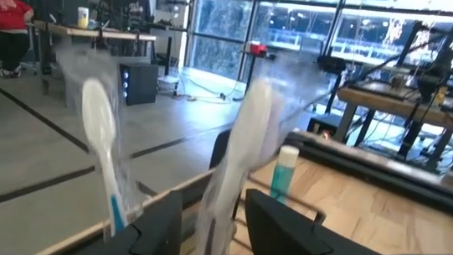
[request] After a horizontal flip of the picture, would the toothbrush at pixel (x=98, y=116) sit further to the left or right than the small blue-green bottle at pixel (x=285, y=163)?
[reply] Right.
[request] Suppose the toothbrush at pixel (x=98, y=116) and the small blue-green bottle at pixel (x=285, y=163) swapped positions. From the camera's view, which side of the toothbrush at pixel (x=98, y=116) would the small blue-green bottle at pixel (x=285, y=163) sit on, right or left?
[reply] Left.
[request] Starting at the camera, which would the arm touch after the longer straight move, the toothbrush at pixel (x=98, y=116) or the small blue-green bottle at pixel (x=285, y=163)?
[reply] The small blue-green bottle.
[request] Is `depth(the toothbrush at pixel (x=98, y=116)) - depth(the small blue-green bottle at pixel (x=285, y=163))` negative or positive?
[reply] Negative.
